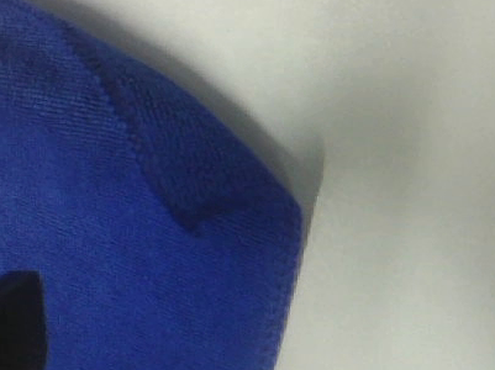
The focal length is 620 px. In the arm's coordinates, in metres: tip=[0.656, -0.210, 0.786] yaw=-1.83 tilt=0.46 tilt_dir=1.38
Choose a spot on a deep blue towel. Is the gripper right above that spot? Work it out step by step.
Deep blue towel: pixel (40, 151)
Where the gripper would land: (342, 227)
Error right in the picture ≈ -0.086 m
Error up in the picture ≈ 0.008 m
Picture right, in the arm's axes = (cos(yaw), sin(yaw)) = (cos(-1.83), sin(-1.83)) = (-0.256, -0.967)
Picture up, in the arm's axes = (-sin(yaw), cos(yaw)) = (0.967, -0.256)
Move = error right × picture right + error up × picture up = -0.086 × (-0.256, -0.967) + 0.008 × (0.967, -0.256) = (0.030, 0.081) m
Goal = tip + move = (0.656, -0.210) + (0.030, 0.081) = (0.686, -0.129) m
Distance to move = √(0.030² + 0.081²) = 0.086 m
Lined up (within 0.02 m)? 0.086 ≥ 0.02, so no
